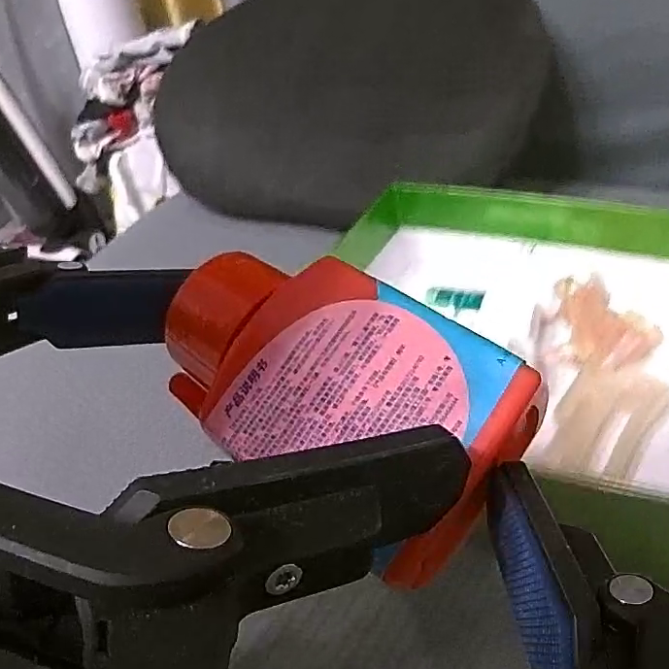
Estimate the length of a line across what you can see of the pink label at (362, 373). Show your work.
Real size ≈ 4.3 cm
Endpoints: (229, 386), (459, 364)
Size in pixels = sqrt((459 - 229)^2 + (386 - 364)^2) = 231 px
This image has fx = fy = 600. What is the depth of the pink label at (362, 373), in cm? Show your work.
Depth = focal length * real size / size in pixels = 600 * 4.3 / 231 = 11.2 cm
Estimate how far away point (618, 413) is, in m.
0.273
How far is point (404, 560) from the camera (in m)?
0.101
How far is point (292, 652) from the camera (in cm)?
23.1
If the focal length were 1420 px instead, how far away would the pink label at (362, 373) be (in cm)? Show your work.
Depth = focal length * real size / size in pixels = 1420 * 4.3 / 231 = 26.4 cm
